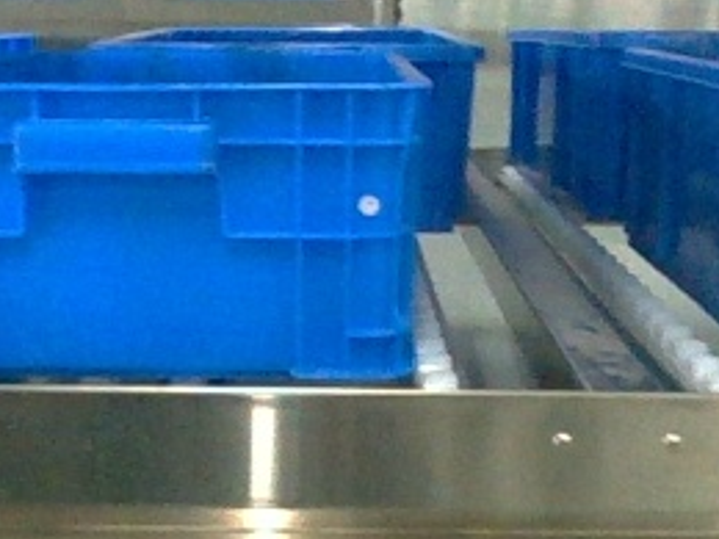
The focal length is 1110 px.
Prompt: i need the depth for point [167, 123]
Response: 55.3 centimetres

Prompt: Compute the norm of the vector from the tray located at [136, 208] to point [712, 275].
Response: 45.6 centimetres

Prompt: Depth to the tray located at [136, 208], please.
Response: 57.1 centimetres

